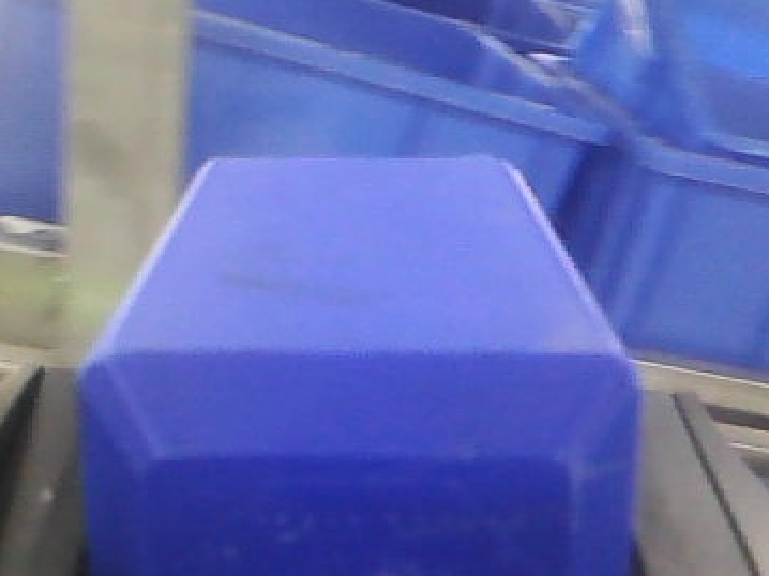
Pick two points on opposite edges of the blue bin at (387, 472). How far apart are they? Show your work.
Actual size ≈ 4.1 cm
Edges: (84, 472), (632, 472)
Size in the image = 632 - 84 = 548 px
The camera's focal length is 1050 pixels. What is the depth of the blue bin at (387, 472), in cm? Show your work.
Depth = focal length · actual size / size in the image = 1050 · 4.1 / 548 = 7.9 cm
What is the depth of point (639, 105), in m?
0.837
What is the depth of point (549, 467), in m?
0.075
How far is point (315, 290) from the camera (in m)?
0.091
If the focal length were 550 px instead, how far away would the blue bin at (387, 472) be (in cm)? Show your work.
Depth = focal length · actual size / size in the image = 550 · 4.1 / 548 = 4.1 cm
